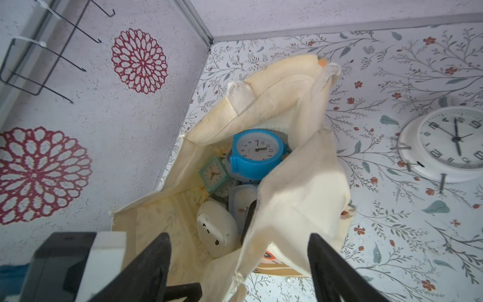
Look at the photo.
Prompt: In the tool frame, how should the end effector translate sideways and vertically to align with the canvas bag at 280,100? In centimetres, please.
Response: 6.0 cm right / 3.5 cm up

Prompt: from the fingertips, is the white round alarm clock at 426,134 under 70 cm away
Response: yes

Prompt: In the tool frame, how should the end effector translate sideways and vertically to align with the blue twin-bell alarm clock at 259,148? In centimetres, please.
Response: 3.7 cm right / 6.1 cm down

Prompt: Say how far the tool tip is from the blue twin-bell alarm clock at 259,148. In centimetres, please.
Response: 24.8 cm

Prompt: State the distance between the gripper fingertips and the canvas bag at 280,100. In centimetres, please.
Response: 20.9 cm

